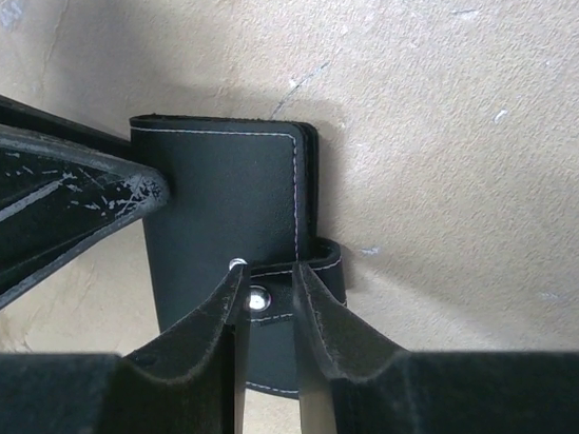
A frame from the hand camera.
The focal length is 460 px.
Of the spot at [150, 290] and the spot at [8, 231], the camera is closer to the spot at [8, 231].
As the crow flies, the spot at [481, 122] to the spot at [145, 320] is 18.1 cm.
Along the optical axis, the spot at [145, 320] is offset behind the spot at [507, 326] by 8.6 cm.
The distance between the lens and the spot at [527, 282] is 13.7 cm.
